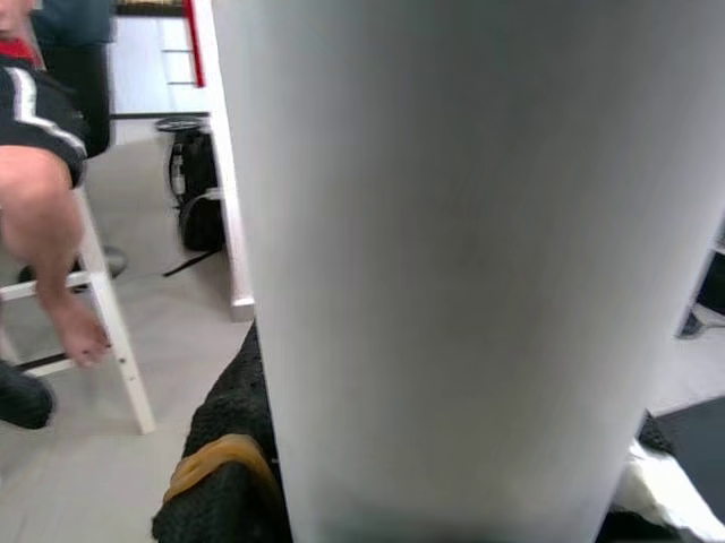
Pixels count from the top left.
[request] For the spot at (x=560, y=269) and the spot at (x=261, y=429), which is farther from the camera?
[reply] spot at (x=261, y=429)
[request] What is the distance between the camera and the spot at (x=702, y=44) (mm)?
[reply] 32
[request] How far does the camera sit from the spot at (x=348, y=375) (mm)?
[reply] 46
